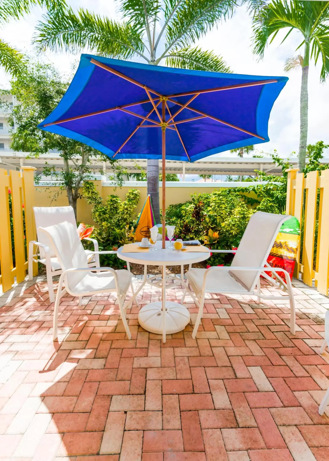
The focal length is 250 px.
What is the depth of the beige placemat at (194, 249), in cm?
261.3
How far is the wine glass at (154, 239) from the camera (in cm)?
273.4
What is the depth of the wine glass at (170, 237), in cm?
273.0
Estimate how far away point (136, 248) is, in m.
2.604
